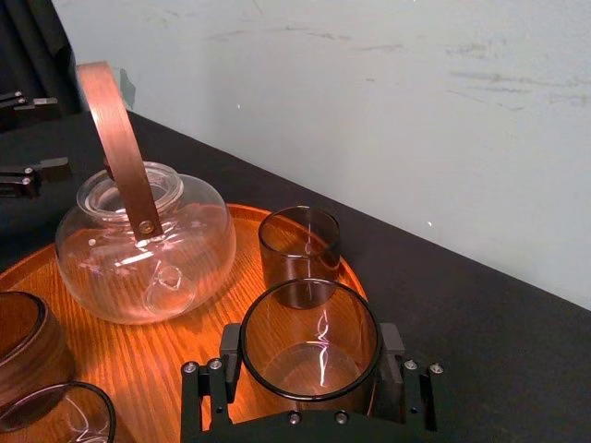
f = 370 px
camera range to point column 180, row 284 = 26.5 centimeters
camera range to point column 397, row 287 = 32.0 centimeters
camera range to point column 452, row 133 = 31.6 centimeters
